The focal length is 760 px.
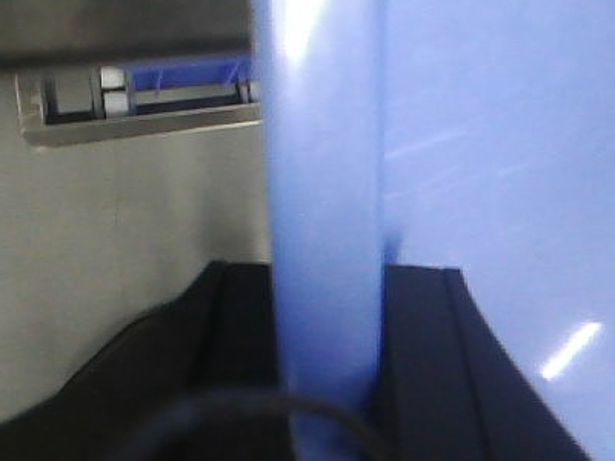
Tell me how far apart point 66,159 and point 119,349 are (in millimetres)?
989

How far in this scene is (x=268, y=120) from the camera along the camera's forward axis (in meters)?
0.087

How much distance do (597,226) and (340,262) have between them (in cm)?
9.9

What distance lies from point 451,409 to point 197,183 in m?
1.045

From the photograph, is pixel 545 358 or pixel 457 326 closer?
pixel 457 326

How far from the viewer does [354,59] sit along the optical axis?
84 millimetres

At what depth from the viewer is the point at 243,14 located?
0.273 meters

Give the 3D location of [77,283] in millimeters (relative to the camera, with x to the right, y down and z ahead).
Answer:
(-329, 75, 1110)

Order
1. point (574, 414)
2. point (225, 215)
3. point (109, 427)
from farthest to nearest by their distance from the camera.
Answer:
point (225, 215)
point (574, 414)
point (109, 427)

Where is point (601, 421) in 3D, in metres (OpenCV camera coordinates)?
(0.078, 0.050, 0.208)

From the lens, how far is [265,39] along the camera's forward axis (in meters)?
0.083

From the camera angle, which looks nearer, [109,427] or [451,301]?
[109,427]

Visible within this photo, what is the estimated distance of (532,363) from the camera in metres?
0.190

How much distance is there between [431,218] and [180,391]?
0.274 feet

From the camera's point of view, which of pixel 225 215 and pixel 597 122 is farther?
pixel 225 215

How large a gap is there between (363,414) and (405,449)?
0.073ft

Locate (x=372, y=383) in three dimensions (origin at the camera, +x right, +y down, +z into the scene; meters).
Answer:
(0.008, 0.019, 0.095)

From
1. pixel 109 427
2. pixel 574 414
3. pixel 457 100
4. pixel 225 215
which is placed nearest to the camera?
pixel 109 427

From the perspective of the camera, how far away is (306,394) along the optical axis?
0.093m

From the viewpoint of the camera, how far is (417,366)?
0.087 m

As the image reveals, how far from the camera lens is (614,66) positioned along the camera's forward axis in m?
0.150

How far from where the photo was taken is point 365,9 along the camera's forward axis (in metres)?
0.081
